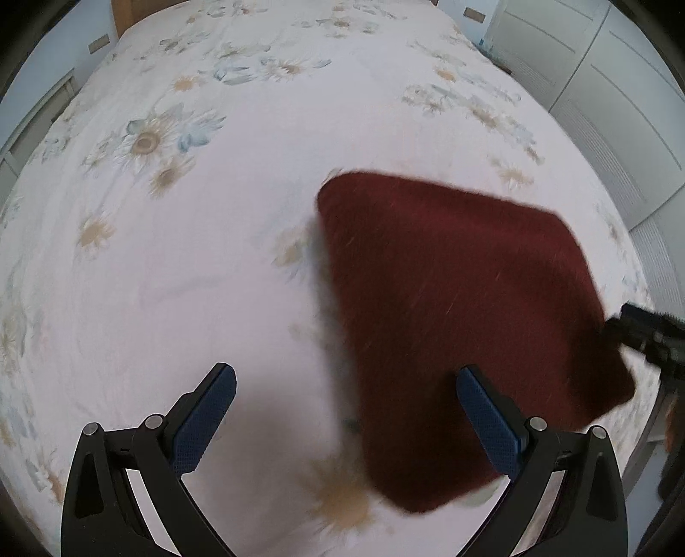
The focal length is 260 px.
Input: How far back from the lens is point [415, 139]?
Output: 29.6 cm
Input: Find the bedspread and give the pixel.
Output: [171, 256]
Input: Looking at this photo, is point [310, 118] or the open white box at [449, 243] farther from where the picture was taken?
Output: I'd need a view that shows the open white box, and this one doesn't.
